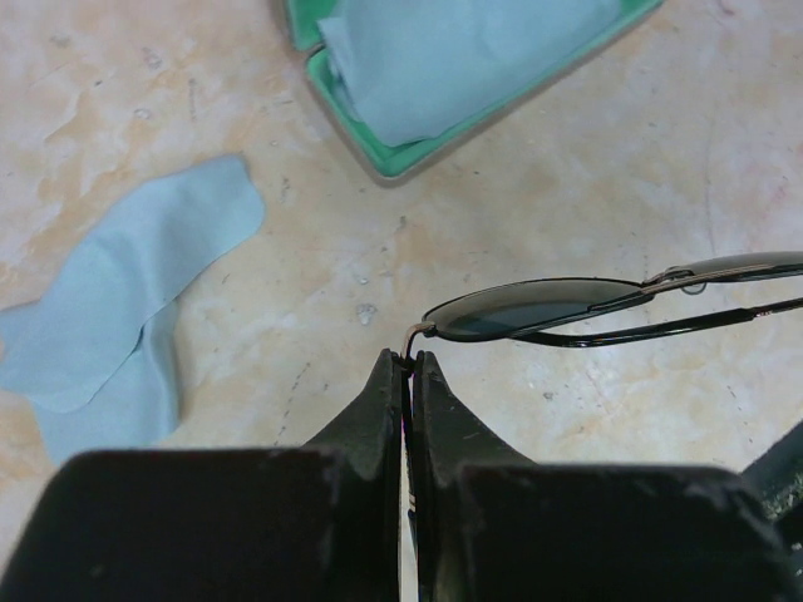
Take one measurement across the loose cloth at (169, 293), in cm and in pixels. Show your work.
Real size ≈ 12.8 cm
Opposite edges: (36, 417), (264, 205)
Size in pixels = √((264 − 36)² + (417 − 205)²) = 311 px
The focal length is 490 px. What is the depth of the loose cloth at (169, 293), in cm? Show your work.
Distance = focal length × real size ÷ size in pixels = 490 × 12.8 ÷ 311 = 20.2 cm
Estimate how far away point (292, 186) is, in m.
0.215
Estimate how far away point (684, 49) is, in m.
0.237
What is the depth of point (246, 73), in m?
0.216
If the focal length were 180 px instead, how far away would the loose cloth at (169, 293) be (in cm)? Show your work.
Distance = focal length × real size ÷ size in pixels = 180 × 12.8 ÷ 311 = 7.4 cm
